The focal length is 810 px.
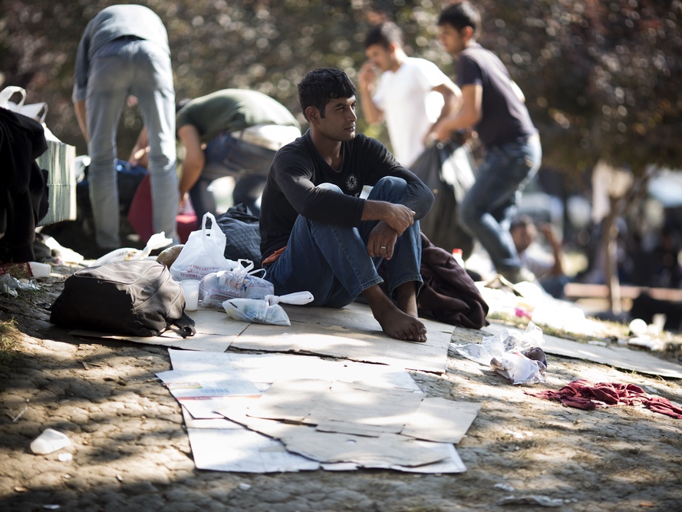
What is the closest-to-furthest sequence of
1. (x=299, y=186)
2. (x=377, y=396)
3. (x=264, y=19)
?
(x=377, y=396), (x=299, y=186), (x=264, y=19)

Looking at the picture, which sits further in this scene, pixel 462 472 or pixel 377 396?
pixel 377 396

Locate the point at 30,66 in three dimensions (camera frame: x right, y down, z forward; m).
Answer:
(-4.72, -2.88, 12.34)

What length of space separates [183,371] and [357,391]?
29.5 inches

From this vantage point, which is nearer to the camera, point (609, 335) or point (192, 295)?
point (192, 295)

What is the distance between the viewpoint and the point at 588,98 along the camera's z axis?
10701 mm

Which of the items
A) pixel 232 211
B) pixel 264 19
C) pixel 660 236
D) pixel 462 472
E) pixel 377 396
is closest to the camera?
pixel 462 472

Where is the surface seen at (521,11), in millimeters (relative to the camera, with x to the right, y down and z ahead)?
(2347, -3186, 10460)

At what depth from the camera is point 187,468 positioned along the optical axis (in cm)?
270

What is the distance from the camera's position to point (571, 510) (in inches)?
102

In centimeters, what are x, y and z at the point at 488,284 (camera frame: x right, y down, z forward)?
(124, 24, 679)

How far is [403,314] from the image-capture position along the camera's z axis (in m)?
4.28

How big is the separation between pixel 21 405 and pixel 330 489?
1.27m

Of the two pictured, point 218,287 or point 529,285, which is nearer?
point 218,287

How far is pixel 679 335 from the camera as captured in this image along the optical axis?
7465 mm

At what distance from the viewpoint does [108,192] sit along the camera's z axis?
20.3 ft

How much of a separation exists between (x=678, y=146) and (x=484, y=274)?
16.4 ft

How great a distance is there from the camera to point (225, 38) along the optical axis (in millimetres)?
11797

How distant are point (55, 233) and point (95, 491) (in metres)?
4.45

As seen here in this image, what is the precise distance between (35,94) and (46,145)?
950 cm

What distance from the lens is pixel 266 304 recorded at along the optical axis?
4.33 m

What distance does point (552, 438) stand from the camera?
3195 mm

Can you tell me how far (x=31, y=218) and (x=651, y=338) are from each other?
14.9 feet
